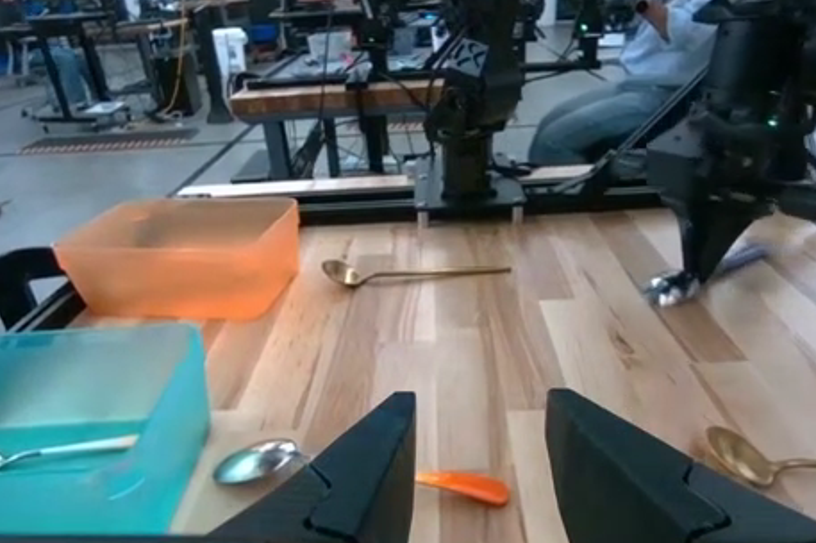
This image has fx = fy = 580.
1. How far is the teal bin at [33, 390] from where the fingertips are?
The teal bin at [33, 390] sits 0.381 meters from the gripper's fingertips.
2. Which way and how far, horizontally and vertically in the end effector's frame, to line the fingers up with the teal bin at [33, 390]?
The in-plane displacement from the gripper axis to the teal bin at [33, 390] amounts to 0.274 meters left and 0.117 meters down.
